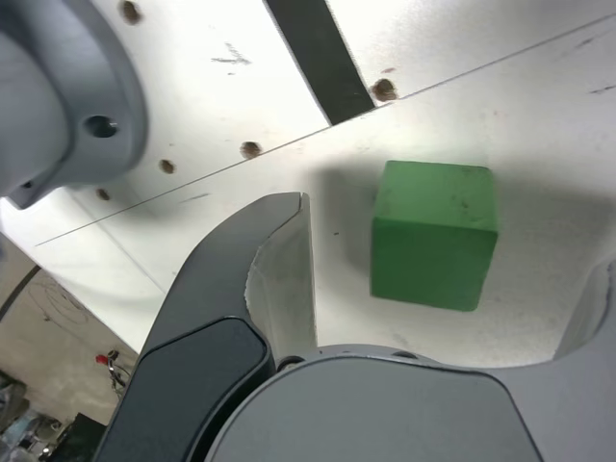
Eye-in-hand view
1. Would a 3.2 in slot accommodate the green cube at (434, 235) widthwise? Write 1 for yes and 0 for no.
1
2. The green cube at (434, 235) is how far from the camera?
roughly 12.2 cm
